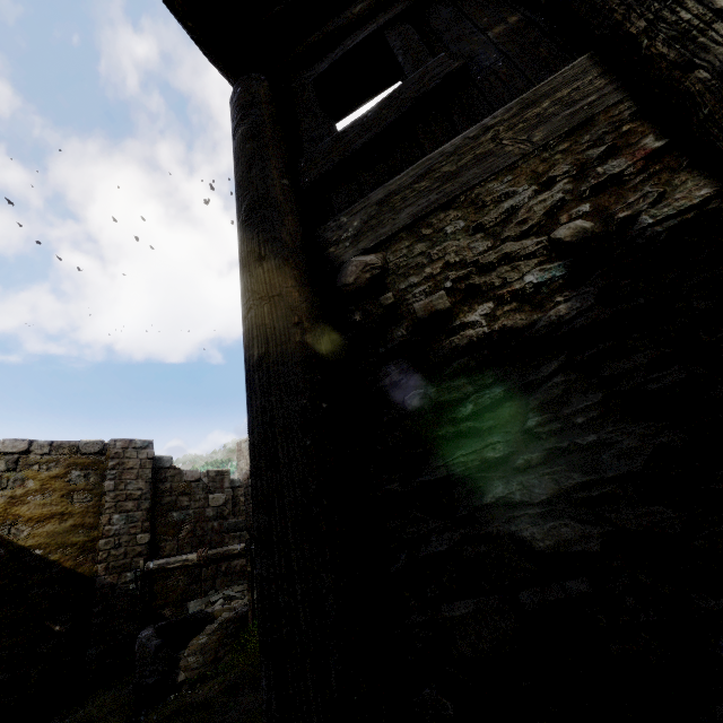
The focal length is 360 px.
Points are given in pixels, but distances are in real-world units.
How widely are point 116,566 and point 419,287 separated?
13.1 metres

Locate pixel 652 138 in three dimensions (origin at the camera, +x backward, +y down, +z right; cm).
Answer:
(-176, -109, 142)

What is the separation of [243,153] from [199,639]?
7551 millimetres

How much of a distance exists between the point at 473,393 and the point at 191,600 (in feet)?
46.3

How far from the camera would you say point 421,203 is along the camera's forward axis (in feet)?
7.43

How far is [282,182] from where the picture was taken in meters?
2.76

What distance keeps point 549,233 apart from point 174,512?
14.3 metres

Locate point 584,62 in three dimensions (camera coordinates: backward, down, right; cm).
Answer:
(-204, -168, 126)

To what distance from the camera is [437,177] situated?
2.26 m

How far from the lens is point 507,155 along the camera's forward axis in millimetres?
2088

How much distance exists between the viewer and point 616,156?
1.82m

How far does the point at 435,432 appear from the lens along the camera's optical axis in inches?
71.0

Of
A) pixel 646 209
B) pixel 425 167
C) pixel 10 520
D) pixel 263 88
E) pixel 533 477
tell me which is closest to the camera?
pixel 533 477

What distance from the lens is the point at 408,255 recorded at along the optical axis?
2.24 meters

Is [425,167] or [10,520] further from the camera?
[10,520]

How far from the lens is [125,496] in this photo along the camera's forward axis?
453 inches

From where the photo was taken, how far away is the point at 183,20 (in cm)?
318

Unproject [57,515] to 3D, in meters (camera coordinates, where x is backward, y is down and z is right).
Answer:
(-10.41, 4.44, -8.77)

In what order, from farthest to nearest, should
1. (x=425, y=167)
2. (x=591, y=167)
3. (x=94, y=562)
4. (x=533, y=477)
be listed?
(x=94, y=562)
(x=425, y=167)
(x=591, y=167)
(x=533, y=477)

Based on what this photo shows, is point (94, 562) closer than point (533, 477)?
No

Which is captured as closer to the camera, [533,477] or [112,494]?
[533,477]

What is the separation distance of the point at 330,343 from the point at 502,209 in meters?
1.25

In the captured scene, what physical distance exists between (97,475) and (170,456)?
7.21ft
